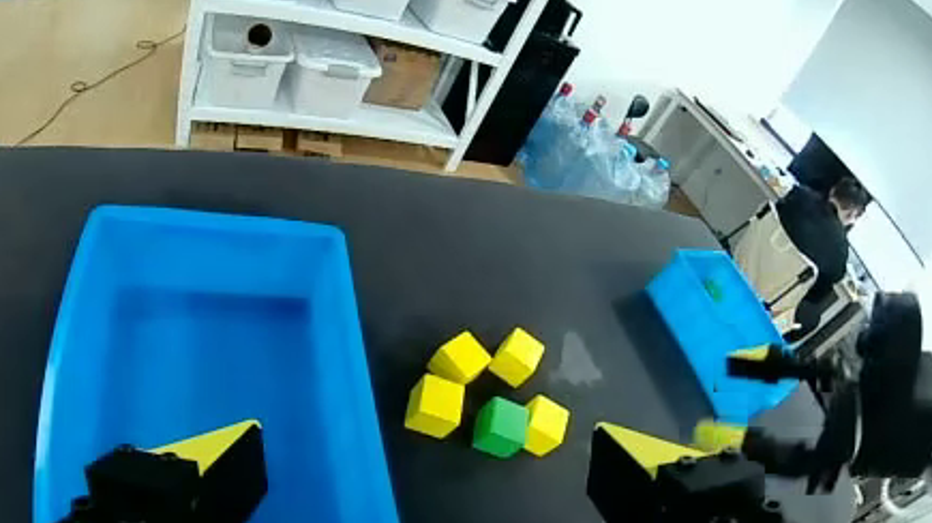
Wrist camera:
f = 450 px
- Is the yellow cube at (436, 399) too wide for the jaws at an opening of 20 millimetres? Return a boolean.
- true
- In the camera's frame, what displacement brings the yellow cube at (436, 399) to where the green cube at (502, 421) is? Give left/right, up/down and forward/back.
- 46 millimetres right, 19 millimetres down, 7 millimetres forward
